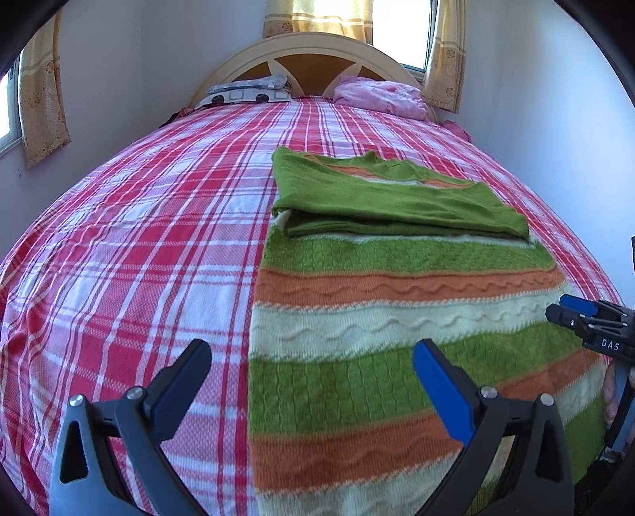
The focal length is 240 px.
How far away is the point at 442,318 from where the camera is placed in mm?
167

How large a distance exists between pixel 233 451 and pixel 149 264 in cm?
18.0

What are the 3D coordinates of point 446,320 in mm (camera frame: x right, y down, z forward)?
(106, 38, 166)

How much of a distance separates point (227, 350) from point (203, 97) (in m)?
1.955

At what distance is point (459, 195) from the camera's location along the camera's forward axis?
318mm

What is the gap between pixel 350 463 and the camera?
0.102 metres

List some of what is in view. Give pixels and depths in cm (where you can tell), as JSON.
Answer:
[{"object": "headboard", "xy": [310, 47]}, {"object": "red plaid bedsheet", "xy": [139, 237], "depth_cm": 22.5}, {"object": "sleeves", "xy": [397, 198], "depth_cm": 27.5}, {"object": "striped sweater", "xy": [397, 317], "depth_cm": 16.6}, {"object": "patterned pillow", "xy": [249, 91], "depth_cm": 111.8}]

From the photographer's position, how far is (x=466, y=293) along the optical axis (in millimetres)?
184

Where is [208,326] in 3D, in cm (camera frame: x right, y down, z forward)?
(-7.2, 3.9, 16.0)

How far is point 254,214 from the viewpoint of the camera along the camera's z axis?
10.29 inches

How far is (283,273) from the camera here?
19.3 centimetres

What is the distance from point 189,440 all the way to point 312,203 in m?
0.224

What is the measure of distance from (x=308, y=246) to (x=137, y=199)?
28.4cm

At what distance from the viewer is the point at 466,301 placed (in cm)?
17.8

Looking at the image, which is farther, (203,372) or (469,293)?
(469,293)

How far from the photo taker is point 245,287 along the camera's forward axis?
0.188m

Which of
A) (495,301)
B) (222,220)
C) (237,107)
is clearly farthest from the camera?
(237,107)
